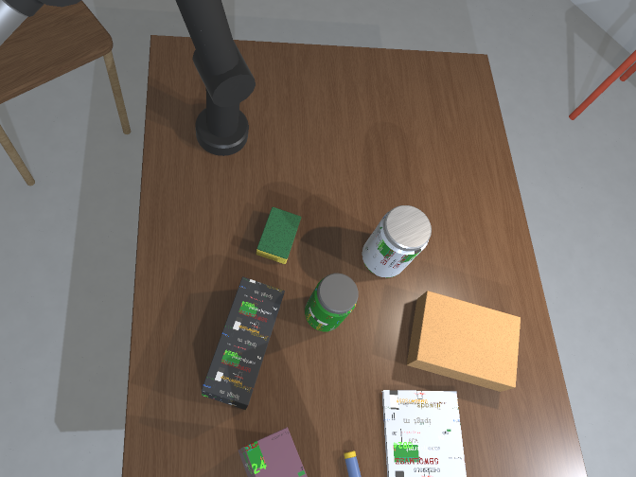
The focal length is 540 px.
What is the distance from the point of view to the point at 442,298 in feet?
3.128

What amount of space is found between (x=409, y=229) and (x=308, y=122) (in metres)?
0.356

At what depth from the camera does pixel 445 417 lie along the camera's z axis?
91.8cm

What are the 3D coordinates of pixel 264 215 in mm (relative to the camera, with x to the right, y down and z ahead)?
(-101, -44, 1013)

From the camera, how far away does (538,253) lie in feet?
6.843

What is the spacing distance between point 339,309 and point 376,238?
15.7 cm

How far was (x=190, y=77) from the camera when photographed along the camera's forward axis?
1.104 metres

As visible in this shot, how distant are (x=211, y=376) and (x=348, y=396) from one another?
0.786ft

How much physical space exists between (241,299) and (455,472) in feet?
1.457

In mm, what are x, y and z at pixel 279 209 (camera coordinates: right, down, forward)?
(-71, -53, 987)

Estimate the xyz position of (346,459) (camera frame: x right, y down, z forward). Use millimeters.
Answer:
(45, 349, 858)

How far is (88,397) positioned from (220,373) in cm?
99.1

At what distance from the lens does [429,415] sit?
0.915 meters

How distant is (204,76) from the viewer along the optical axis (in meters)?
0.872

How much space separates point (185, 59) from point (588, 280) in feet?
5.533

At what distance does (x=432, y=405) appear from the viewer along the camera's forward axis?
922 millimetres

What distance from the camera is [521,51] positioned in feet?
8.151

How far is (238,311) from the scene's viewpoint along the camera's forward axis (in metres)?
0.863
